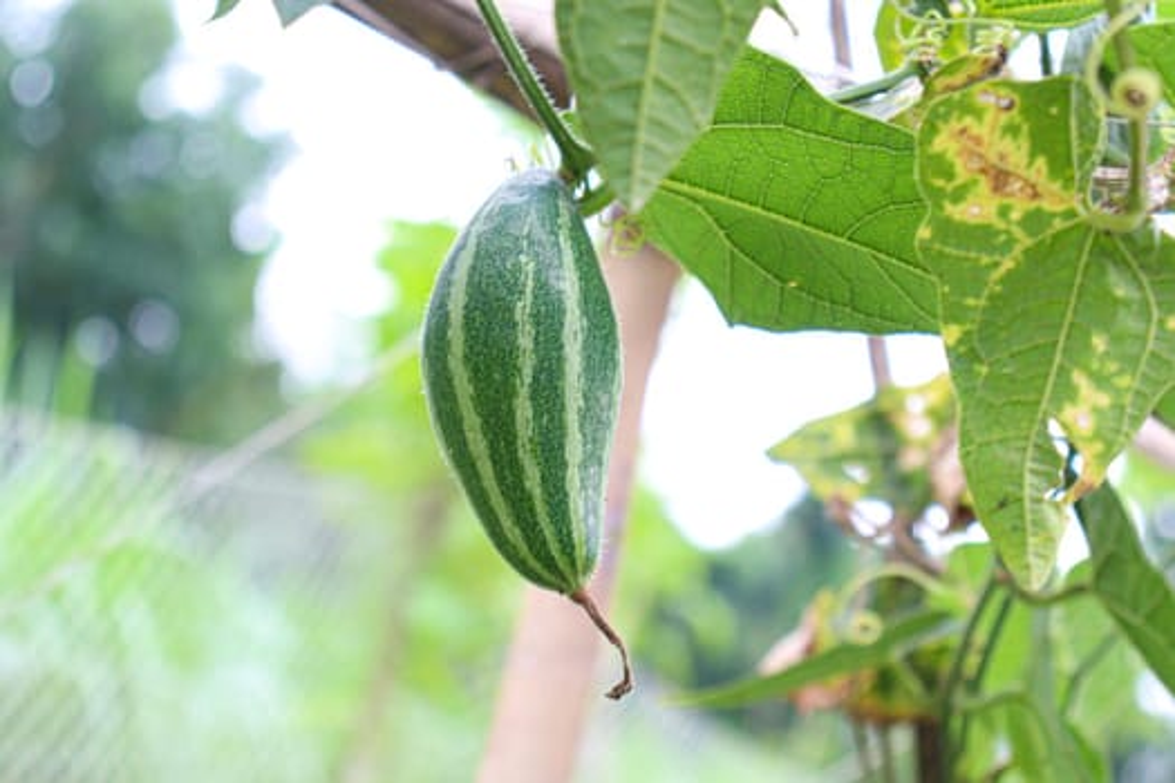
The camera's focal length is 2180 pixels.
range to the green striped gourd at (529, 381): 39.6 centimetres
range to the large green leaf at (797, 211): 45.8 centimetres
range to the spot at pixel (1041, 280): 39.5 centimetres
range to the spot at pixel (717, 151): 45.3 centimetres
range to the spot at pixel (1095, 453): 40.2 centimetres
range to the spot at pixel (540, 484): 39.6 centimetres
